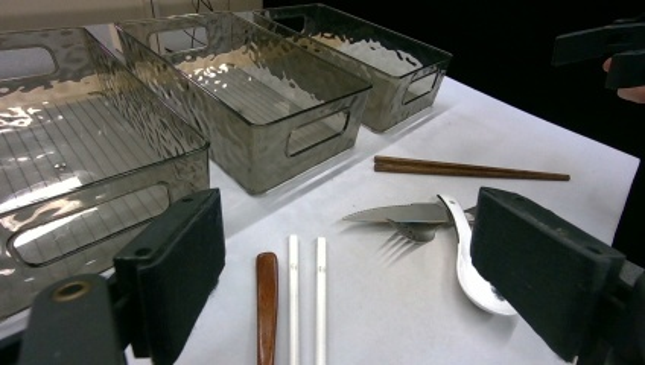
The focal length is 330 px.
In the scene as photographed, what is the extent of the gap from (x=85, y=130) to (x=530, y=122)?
1.954 ft

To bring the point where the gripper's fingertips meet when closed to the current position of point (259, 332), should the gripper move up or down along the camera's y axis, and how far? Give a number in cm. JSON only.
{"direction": "down", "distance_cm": 8.6}

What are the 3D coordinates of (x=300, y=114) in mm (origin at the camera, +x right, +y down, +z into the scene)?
(-18, -57, 277)

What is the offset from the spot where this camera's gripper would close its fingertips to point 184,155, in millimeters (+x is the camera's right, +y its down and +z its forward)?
(-99, -25, 100)

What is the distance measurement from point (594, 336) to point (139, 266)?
0.276ft

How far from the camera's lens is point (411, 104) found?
437mm

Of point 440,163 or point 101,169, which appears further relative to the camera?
point 440,163

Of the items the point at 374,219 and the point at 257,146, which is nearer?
the point at 257,146

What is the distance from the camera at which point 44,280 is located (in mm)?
195

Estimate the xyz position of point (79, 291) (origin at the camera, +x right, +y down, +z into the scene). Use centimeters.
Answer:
(-4.6, 2.1, 6.2)

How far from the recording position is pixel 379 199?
1.073ft

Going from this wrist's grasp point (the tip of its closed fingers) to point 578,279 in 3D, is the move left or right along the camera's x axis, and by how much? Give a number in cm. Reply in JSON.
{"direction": "right", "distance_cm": 3.6}

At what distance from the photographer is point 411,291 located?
10.01 inches

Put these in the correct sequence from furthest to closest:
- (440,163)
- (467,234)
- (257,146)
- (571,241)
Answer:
1. (440,163)
2. (467,234)
3. (257,146)
4. (571,241)

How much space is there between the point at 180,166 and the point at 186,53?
11.61 inches

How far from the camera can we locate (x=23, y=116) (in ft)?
1.10

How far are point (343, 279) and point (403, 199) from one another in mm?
118

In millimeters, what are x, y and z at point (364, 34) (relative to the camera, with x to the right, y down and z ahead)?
(69, -245, 541)

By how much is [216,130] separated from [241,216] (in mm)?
82

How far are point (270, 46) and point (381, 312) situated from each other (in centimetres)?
35.0

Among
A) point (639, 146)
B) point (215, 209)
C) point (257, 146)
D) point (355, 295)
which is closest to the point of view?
point (215, 209)

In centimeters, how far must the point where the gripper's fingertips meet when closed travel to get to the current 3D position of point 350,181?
22.7

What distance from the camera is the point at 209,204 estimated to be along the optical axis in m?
0.09

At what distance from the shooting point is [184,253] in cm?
7.5

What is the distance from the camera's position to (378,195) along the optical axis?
332 millimetres

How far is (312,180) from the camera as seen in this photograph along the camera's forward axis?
33.3 cm

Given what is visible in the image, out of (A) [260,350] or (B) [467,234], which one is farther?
(B) [467,234]
